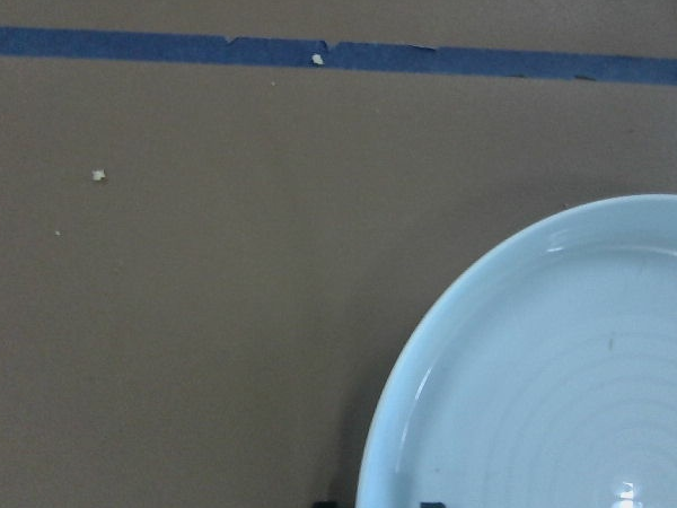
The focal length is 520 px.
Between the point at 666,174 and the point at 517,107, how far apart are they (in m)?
0.057

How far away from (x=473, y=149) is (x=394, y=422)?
0.300 ft

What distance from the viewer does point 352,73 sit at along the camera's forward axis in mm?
173

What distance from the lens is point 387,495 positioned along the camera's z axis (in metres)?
0.154

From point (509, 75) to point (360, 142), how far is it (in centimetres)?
5.7

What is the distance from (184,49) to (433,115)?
84mm

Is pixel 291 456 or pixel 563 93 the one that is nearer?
pixel 291 456

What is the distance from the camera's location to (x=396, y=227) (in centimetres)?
16.9

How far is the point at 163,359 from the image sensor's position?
0.159 m

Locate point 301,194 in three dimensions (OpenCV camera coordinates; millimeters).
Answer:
(-12, -19, 168)

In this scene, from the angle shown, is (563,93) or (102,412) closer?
(102,412)

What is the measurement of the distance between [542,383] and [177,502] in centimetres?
11.6

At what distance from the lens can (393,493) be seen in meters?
0.154

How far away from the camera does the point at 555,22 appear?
18.2 cm

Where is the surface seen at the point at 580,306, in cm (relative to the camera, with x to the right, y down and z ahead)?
(7.7, 1.7, 16.6)

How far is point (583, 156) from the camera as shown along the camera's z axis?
17.8 centimetres

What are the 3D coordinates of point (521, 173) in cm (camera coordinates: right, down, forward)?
(6.1, -2.7, 17.5)

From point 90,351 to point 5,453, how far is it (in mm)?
37

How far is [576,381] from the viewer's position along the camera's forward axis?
0.540 ft

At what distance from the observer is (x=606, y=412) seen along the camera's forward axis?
165 millimetres
